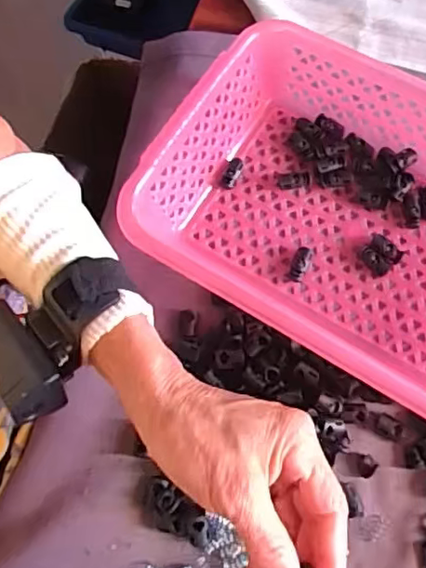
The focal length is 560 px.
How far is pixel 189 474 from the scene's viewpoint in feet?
0.95

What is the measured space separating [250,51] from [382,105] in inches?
4.60

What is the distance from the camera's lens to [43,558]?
1.356ft

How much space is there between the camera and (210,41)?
50.1 centimetres

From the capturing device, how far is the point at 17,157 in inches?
14.26

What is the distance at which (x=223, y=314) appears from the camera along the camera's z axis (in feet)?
1.44

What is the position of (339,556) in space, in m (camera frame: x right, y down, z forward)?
(0.061, 0.124, 0.286)

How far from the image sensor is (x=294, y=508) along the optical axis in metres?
0.32

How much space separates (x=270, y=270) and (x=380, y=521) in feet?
0.61

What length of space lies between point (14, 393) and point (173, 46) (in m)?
0.34

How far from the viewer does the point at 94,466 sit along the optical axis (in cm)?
42.5

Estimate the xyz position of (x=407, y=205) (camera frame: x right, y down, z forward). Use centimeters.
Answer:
(16.0, -6.5, 43.7)

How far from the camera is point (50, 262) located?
0.34 meters

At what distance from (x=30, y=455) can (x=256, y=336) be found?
6.82 inches

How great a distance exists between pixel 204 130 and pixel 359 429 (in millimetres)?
249

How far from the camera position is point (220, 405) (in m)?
0.30

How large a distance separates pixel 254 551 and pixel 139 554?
14.6 cm

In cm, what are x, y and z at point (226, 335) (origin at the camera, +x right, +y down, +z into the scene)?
(1.2, 3.3, 41.7)
